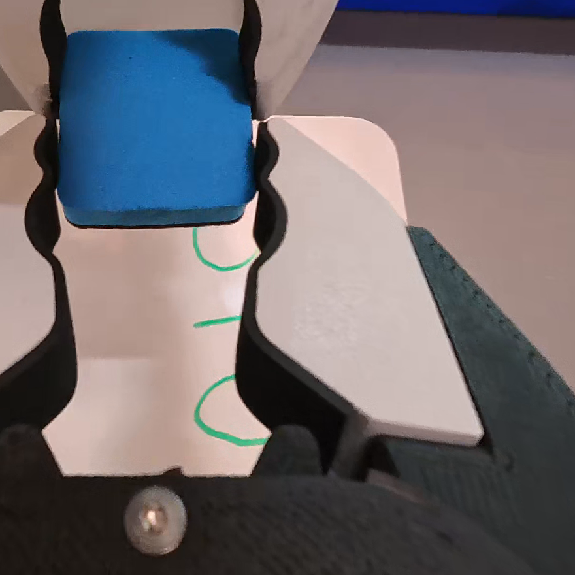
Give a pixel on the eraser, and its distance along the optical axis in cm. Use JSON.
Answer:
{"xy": [153, 130], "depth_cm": 12.1}

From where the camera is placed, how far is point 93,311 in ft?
0.80

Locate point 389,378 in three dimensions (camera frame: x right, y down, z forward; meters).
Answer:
(0.012, 0.010, 0.077)

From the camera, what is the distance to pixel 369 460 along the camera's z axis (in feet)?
0.24

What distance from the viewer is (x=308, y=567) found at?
0.06m

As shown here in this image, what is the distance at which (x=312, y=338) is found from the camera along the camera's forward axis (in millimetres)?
79

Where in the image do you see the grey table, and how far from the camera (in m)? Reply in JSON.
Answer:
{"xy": [547, 204], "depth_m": 0.298}

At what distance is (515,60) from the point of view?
316 mm

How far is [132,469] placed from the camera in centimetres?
23.7

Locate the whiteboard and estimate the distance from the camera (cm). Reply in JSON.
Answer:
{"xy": [126, 374], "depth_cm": 24.3}

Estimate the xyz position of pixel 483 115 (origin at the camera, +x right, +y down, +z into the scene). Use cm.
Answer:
(10.3, -9.6, 30.4)

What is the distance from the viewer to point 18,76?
110 millimetres

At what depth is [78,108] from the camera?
0.383 feet
